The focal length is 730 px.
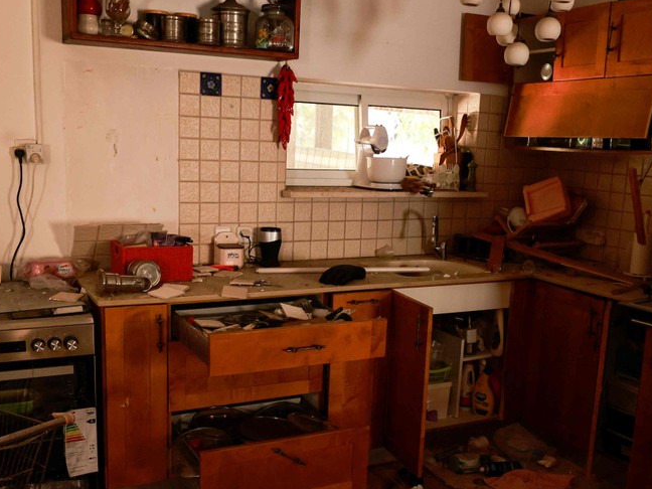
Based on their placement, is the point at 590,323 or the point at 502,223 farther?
the point at 502,223

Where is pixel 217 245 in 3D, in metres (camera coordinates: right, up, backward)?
(-0.48, -0.01, -3.29)

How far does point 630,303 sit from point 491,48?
64.1 inches

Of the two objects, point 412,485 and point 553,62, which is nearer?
point 412,485

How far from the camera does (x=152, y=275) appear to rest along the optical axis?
9.32ft

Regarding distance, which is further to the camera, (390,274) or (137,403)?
(390,274)

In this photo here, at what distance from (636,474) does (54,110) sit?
9.25ft

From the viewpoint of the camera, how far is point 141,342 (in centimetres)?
269

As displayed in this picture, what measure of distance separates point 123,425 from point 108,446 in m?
0.10

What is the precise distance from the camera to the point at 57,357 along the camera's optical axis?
2581 millimetres

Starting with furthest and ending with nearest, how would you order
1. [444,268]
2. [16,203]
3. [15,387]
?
[444,268] → [16,203] → [15,387]

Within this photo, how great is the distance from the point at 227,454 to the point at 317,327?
1.74 feet

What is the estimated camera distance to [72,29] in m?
2.92

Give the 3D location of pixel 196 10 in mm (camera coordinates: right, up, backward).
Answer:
(-558, 999, -3284)

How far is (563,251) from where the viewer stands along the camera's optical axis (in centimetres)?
383

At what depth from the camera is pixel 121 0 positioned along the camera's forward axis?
3030 millimetres

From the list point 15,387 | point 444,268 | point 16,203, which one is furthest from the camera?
point 444,268

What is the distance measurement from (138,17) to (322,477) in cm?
200

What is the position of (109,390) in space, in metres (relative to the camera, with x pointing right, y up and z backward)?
(-0.79, -0.54, -2.65)

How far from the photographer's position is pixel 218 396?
112 inches

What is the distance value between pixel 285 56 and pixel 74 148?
0.98 m

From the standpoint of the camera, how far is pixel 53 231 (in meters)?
3.11

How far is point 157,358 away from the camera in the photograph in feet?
8.92
